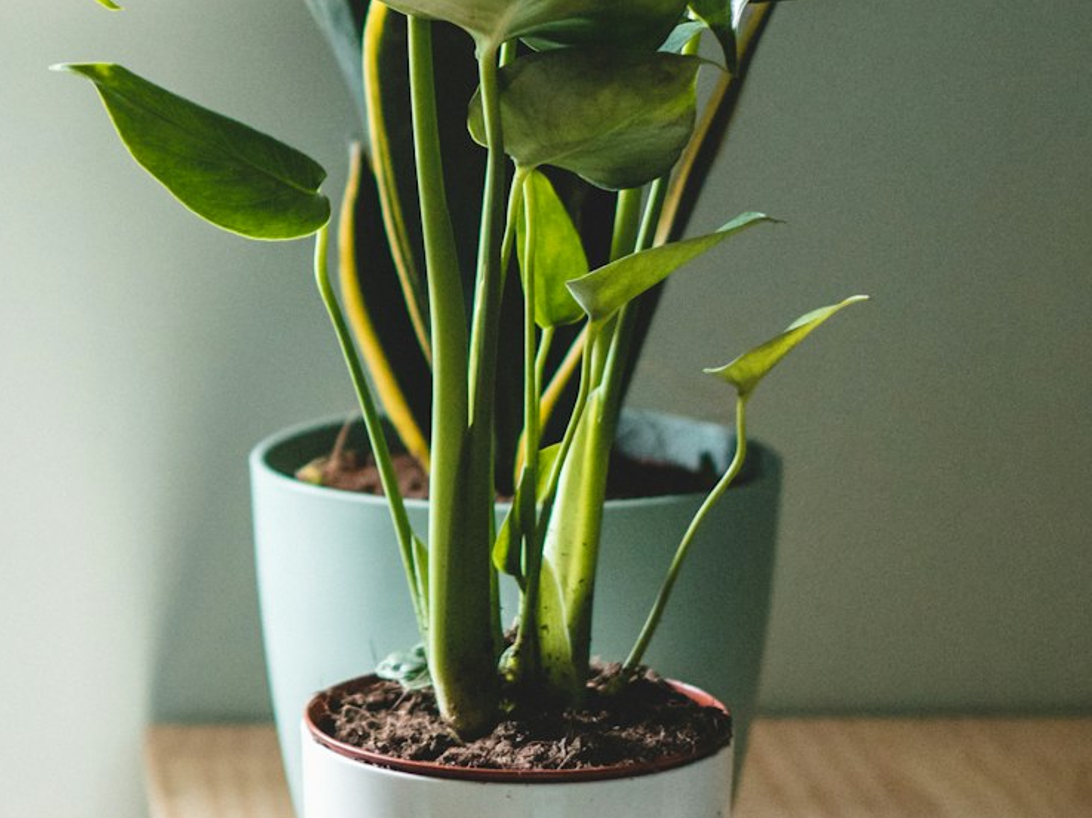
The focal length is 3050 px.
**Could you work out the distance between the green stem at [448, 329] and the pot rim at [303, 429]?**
0.267 m

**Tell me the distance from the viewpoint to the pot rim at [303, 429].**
1.141 m

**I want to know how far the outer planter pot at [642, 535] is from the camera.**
1.016 m

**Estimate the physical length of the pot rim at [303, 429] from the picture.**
0.186 m

